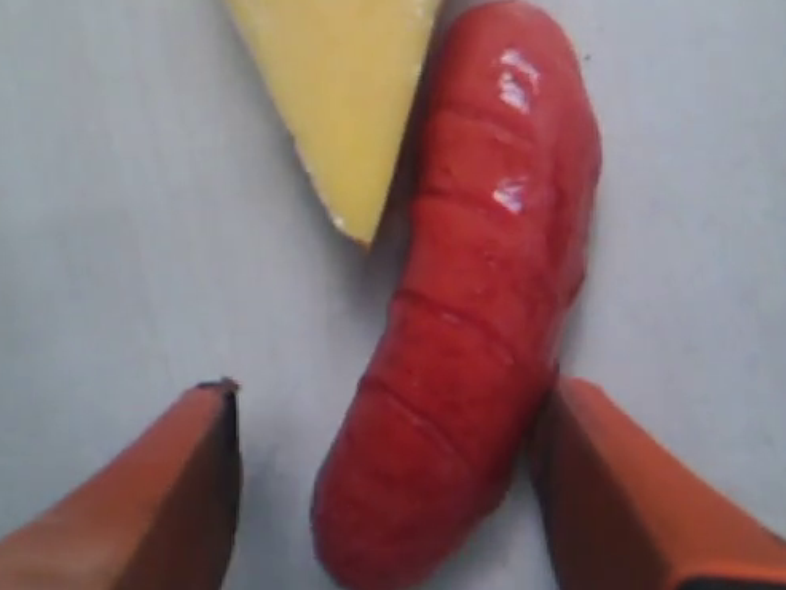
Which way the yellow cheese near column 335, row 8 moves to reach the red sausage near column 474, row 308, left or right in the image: right.
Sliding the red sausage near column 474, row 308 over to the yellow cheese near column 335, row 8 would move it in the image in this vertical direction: up.
